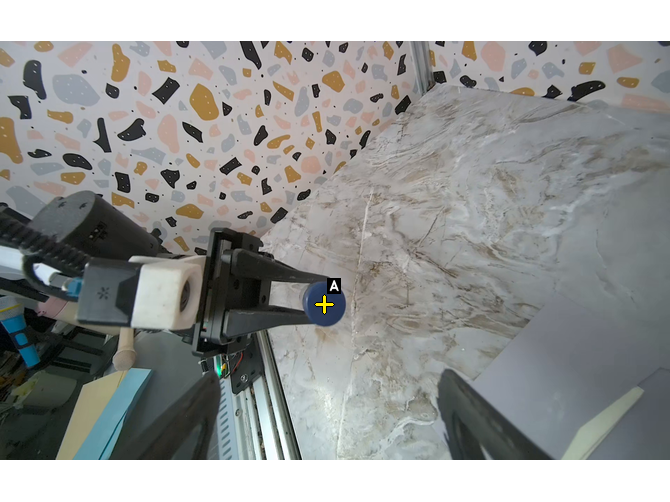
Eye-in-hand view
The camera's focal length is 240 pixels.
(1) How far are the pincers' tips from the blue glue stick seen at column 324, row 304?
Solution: Roughly 0.051 m
